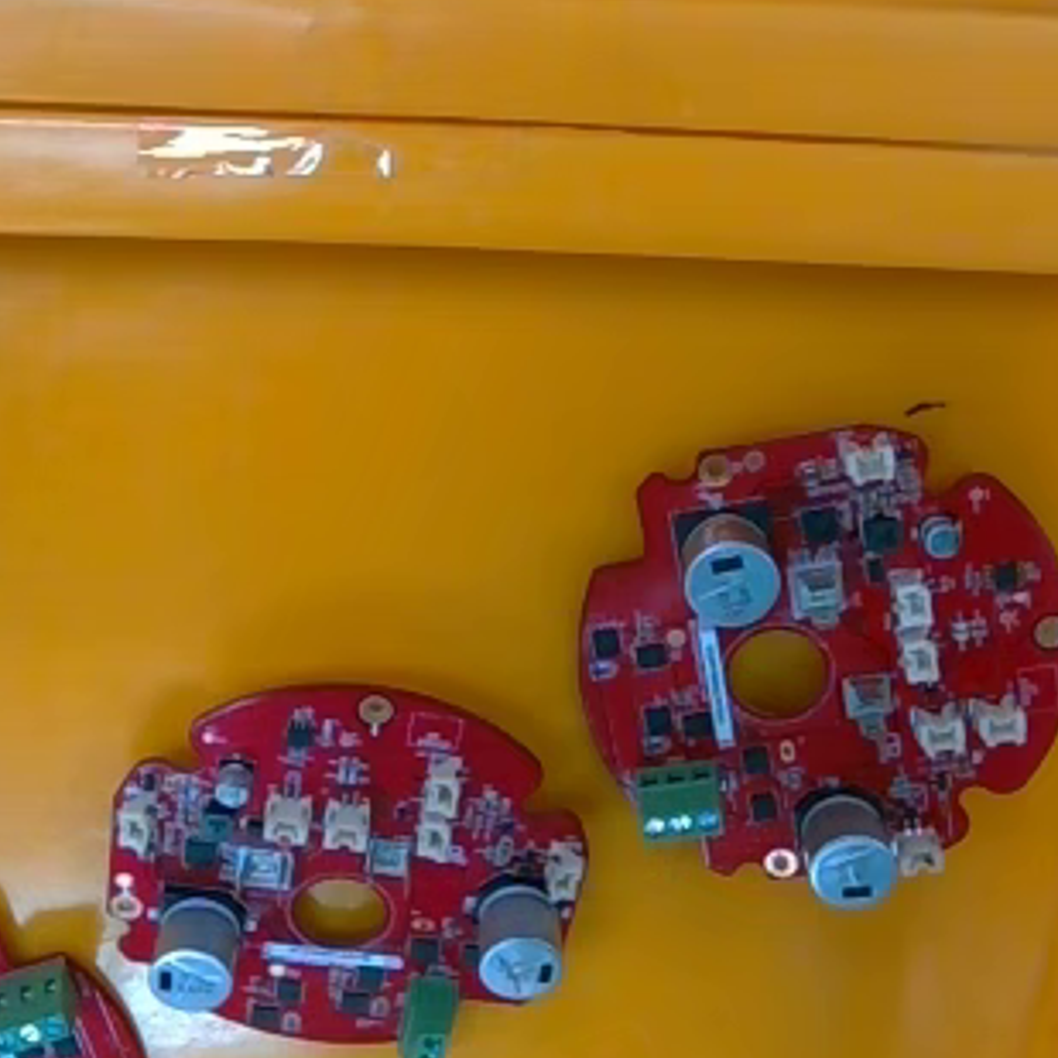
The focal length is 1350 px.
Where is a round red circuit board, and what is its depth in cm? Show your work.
Location: (412, 816)
Opposite edges: (111, 864), (583, 864)
Span in pixels = 583 - 111 = 472 px
True span ≈ 9.1 cm
Distance from the camera = focal length · true span / span in pixels = 1350 · 9.1 / 472 = 26.0 cm
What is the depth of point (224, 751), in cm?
24.8
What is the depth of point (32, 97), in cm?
16.2
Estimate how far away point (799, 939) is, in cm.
28.4
